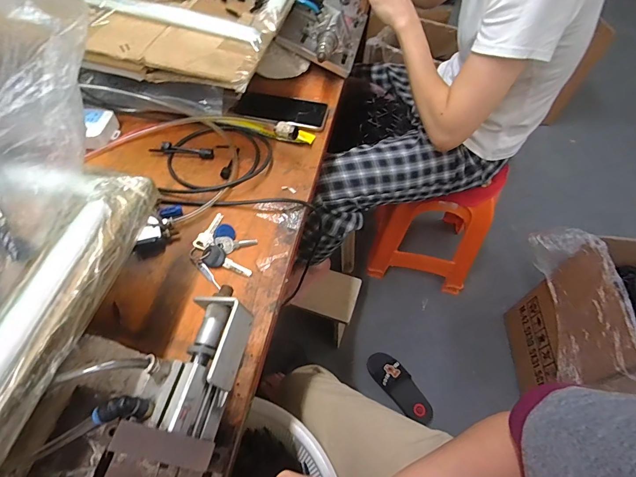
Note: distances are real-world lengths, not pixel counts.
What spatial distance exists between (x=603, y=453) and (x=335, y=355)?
0.914 m

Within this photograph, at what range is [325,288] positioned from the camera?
1.001 metres

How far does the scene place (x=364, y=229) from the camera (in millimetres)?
1476

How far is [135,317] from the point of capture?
40.8 centimetres

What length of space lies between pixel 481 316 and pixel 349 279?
1.713ft

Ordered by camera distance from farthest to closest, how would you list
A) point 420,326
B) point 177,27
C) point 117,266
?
point 420,326, point 177,27, point 117,266

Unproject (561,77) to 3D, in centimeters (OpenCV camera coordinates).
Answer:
(44.0, -29.1, 62.5)

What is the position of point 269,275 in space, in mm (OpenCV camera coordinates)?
(-63, 47, 446)

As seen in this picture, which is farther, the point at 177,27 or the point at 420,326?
the point at 420,326

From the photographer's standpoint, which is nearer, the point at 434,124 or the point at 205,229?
the point at 205,229

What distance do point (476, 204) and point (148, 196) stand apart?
81.7 centimetres

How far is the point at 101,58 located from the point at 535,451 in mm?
682

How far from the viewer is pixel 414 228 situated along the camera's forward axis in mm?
1514

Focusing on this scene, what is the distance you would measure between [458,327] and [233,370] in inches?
41.59

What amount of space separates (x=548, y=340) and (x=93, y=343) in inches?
41.70

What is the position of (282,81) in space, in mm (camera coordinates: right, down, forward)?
(-71, -316, 697)

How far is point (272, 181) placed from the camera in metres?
0.536

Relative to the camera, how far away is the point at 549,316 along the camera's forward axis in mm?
948

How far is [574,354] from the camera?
2.679ft

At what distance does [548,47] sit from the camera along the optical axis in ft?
1.716

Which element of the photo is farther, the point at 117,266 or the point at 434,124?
the point at 434,124

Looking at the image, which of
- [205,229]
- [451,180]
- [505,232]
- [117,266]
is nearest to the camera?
[117,266]

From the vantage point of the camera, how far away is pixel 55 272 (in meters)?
0.274
